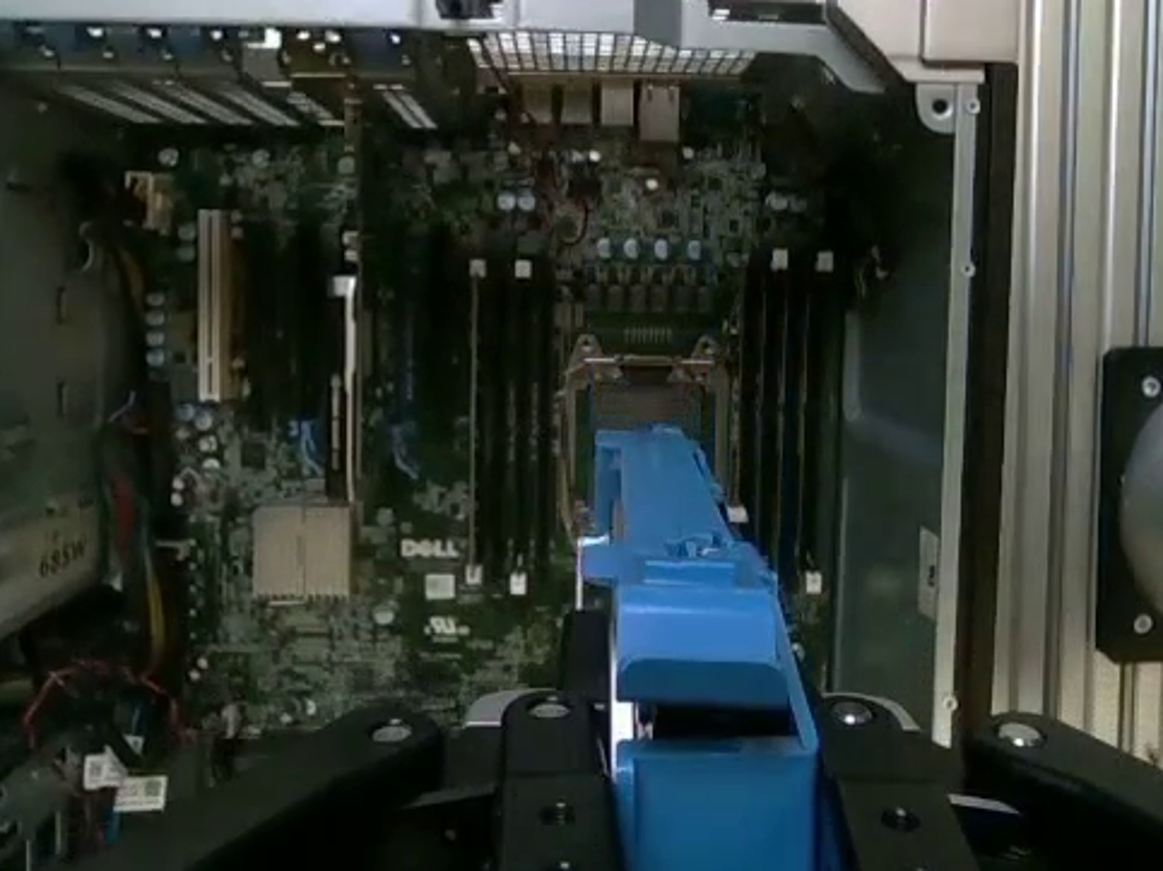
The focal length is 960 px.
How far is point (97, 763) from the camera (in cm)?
39.5
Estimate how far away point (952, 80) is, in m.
0.30
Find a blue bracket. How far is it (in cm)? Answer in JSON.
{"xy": [721, 812], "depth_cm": 10.3}
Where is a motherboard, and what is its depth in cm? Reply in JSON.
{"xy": [405, 321], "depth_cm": 43.2}
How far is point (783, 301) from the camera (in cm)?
43.6
